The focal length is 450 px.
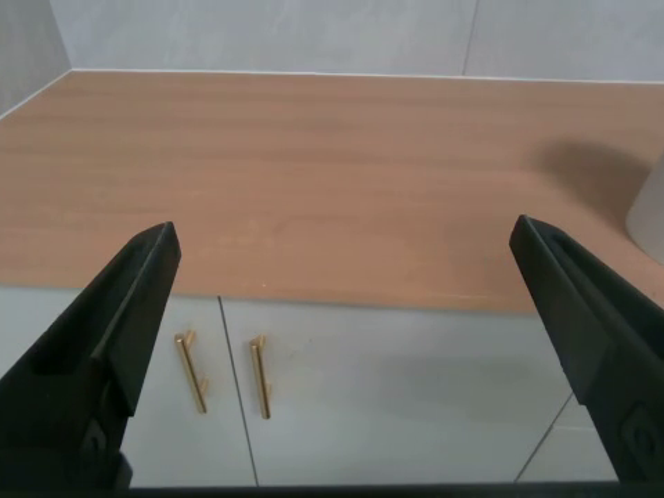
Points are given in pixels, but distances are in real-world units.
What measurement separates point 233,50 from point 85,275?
622mm

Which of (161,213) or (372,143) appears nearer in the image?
(161,213)

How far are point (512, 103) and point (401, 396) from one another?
570 mm

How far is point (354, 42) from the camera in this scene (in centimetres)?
86.9

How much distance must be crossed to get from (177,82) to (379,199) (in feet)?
1.78

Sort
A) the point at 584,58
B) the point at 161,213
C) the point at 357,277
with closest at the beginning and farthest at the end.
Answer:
1. the point at 357,277
2. the point at 161,213
3. the point at 584,58

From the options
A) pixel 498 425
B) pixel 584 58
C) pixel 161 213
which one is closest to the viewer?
pixel 161 213

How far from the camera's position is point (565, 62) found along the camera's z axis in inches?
34.83

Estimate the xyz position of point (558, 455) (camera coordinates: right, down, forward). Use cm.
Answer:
(33.2, 30.4, 66.2)

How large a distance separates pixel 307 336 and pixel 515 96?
0.64m

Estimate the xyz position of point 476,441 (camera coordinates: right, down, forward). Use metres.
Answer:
(0.205, 0.274, 0.639)

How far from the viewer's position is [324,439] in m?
0.66

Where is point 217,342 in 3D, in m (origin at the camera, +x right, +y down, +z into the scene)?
(-0.129, 0.106, 0.504)

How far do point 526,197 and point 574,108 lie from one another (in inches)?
14.25

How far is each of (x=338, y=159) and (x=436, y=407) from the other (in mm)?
351

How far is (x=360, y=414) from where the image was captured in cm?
60.1

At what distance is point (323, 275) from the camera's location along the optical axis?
17.11 inches

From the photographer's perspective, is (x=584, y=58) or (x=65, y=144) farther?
(x=584, y=58)

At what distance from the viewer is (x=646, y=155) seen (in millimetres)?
661

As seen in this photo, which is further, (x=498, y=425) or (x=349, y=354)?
(x=498, y=425)

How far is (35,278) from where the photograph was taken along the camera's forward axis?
43.1 centimetres

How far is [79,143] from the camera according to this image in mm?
644

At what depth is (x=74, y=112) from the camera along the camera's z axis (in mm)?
731
